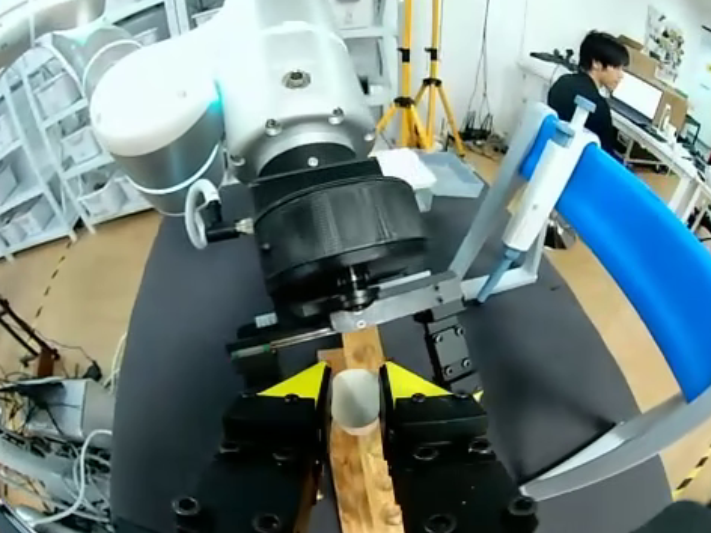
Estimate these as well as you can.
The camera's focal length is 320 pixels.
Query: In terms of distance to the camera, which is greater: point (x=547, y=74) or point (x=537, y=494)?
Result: point (x=547, y=74)
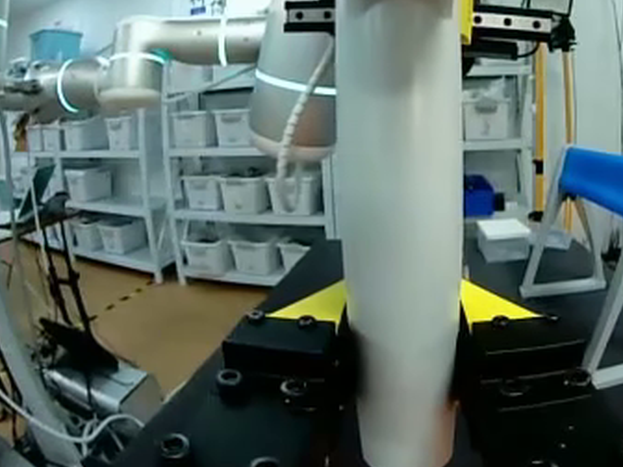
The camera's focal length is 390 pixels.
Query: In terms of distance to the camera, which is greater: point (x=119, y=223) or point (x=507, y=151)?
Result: point (x=119, y=223)
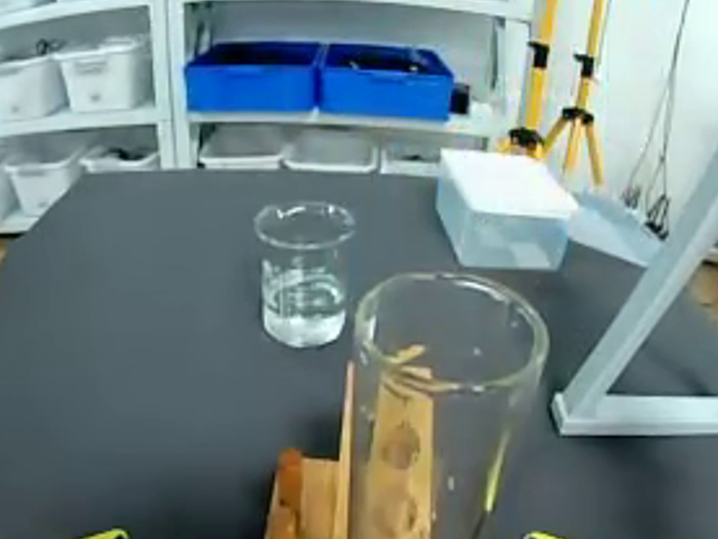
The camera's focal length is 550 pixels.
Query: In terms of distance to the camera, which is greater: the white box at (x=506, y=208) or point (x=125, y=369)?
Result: white box at (x=506, y=208)
